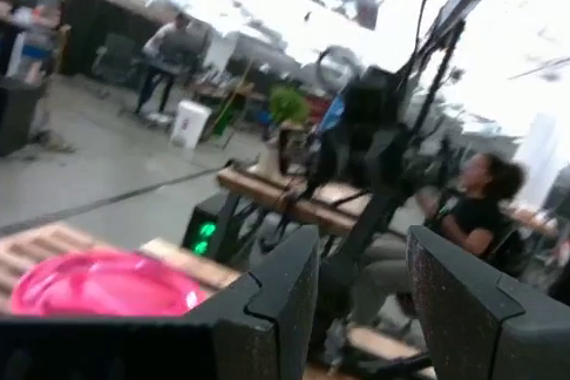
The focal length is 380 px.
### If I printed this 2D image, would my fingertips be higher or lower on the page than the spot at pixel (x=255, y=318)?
higher

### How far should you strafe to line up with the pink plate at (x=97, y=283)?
left 9.4 inches

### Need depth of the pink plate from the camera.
14.3 inches

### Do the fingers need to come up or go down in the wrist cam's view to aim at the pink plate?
down

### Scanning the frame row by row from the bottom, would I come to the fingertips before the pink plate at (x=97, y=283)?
no

